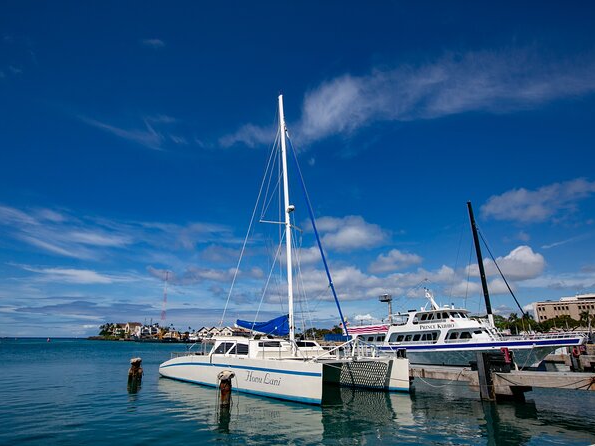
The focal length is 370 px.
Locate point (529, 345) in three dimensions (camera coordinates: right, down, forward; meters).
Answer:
(14.08, 7.52, 22.99)

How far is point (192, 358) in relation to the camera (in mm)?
21391

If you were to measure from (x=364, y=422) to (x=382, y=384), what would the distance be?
613 centimetres

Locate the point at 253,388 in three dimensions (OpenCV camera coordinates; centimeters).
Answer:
(-213, 799, 1768)

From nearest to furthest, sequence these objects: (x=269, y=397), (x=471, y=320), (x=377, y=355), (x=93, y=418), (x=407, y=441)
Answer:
(x=407, y=441), (x=93, y=418), (x=269, y=397), (x=377, y=355), (x=471, y=320)

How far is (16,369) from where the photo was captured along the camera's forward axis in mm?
32625

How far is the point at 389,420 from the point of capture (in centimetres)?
1404

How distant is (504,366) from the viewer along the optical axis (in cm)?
1720

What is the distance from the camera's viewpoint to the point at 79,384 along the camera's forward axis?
23507 mm

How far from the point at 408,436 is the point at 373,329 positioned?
75.2ft

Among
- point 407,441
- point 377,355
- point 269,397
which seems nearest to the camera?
point 407,441

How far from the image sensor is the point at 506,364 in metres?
17.2

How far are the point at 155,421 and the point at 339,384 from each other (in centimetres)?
1075

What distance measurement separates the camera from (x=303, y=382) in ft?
51.5

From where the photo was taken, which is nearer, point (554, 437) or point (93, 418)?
point (554, 437)

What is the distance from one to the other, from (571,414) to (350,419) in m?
8.61

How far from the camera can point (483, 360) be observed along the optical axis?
1682 cm

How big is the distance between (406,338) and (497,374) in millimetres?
13767

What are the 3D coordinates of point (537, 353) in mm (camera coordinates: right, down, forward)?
(14516, 7980, 22929)

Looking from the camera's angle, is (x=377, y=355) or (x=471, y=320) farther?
(x=471, y=320)

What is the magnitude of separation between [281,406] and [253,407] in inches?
47.2

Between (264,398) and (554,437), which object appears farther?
(264,398)

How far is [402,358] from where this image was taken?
19564 millimetres
